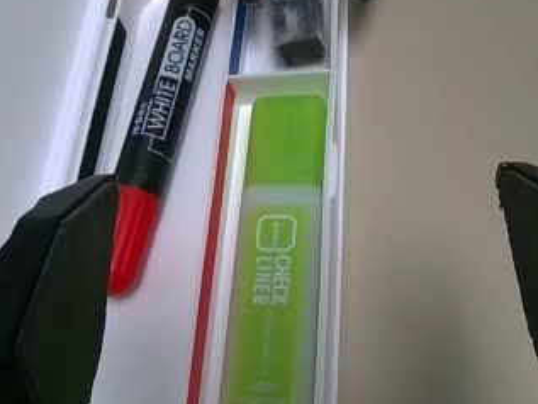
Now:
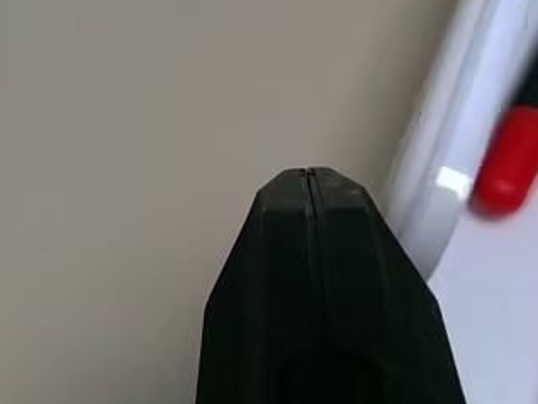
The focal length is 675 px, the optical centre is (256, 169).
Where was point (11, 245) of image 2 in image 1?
out of view
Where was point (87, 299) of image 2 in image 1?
out of view
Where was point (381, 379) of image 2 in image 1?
on the gripper
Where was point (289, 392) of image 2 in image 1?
on the gripper
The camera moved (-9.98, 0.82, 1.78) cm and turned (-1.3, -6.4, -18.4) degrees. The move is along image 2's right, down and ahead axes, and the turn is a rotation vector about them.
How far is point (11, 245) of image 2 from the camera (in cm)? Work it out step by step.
In image 1: out of view, so can't triangulate
Depth ~ 21.5 cm
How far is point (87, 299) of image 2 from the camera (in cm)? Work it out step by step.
In image 1: out of view, so can't triangulate
Depth ~ 20.2 cm
